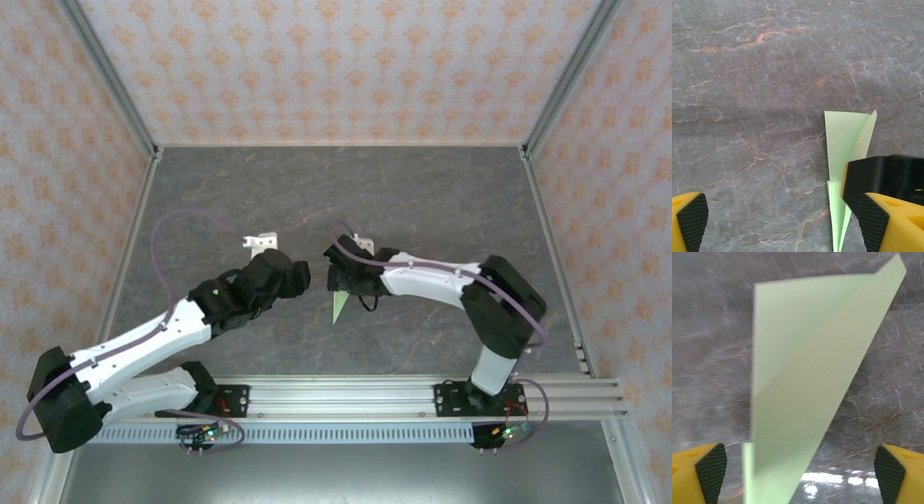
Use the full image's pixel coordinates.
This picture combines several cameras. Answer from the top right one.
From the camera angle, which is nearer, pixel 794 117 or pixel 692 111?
pixel 692 111

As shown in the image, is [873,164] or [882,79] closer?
[873,164]

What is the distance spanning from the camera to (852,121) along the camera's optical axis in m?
0.31

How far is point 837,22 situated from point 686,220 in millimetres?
392

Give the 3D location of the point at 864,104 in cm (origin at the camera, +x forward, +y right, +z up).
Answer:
(33.3, 10.4, 3.4)

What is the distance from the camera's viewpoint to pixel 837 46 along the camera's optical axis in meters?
0.36

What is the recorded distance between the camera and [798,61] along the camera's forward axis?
31.7 centimetres

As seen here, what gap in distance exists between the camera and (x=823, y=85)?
31.8 centimetres

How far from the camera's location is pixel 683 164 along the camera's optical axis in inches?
8.49

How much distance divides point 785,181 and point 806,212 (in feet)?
0.14

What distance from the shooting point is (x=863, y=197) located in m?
0.09

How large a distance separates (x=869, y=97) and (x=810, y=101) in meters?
0.10

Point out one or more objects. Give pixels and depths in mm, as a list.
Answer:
- paper (846,138): 299 mm

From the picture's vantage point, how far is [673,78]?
0.795 feet

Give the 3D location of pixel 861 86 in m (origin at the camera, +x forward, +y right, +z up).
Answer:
(0.343, 0.103, 0.063)

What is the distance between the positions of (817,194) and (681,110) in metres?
0.19

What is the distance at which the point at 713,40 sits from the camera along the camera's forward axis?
0.28 metres
